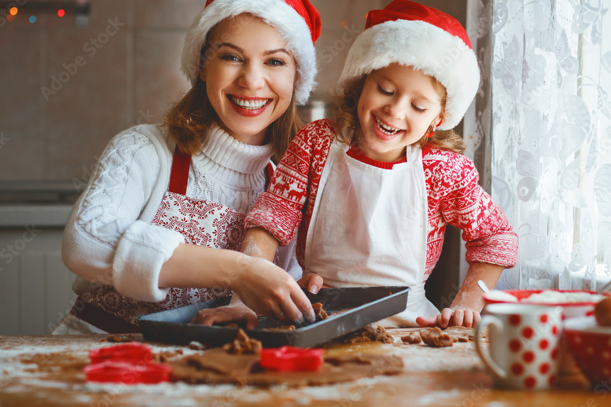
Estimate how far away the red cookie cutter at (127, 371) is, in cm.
74.4
